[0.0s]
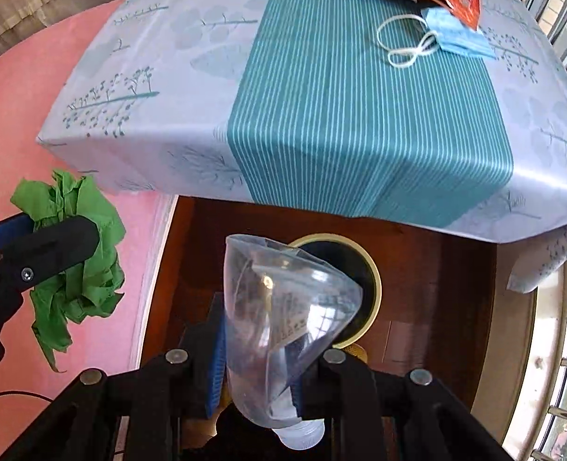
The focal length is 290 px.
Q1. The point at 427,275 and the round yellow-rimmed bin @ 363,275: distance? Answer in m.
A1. 0.297 metres

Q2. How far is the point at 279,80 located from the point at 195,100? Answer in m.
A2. 0.071 metres

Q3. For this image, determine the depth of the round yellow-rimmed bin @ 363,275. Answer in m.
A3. 0.626 metres

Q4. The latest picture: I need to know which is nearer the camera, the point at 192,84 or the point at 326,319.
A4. The point at 326,319

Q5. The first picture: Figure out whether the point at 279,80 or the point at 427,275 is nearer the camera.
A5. The point at 279,80

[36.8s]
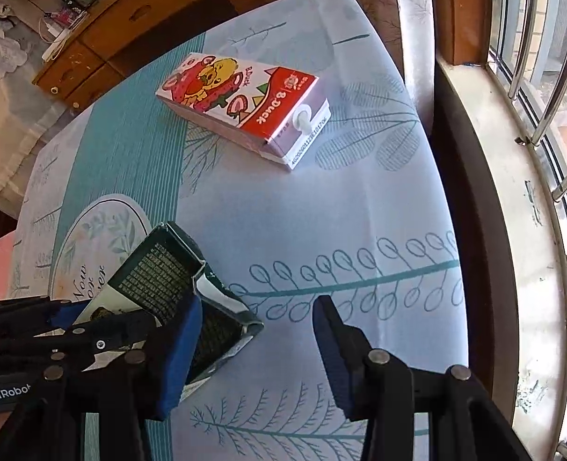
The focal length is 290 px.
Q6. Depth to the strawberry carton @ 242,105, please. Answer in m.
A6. 0.161 metres

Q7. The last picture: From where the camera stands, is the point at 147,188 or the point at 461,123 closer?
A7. The point at 147,188

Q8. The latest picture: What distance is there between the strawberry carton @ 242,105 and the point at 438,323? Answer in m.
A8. 0.163 metres

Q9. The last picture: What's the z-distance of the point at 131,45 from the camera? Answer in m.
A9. 0.710 metres

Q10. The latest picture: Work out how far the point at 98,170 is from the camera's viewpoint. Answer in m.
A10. 0.284 metres

